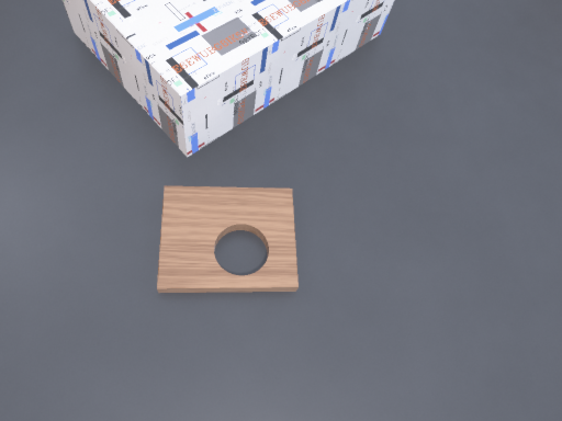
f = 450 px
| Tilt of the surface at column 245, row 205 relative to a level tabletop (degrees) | 0 |
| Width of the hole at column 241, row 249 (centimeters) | 3.4 |
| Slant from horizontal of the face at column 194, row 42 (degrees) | 0 |
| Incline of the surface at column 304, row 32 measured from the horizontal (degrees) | 89 |
